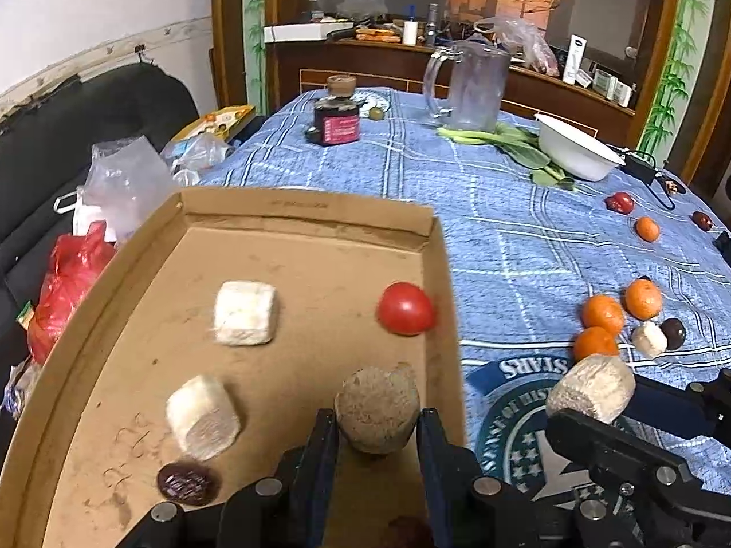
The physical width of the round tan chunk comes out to 2.8 centimeters.
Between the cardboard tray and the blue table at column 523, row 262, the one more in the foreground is the cardboard tray.
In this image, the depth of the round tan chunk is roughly 11.2 centimeters.
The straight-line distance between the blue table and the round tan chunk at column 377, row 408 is 20.0 centimeters.
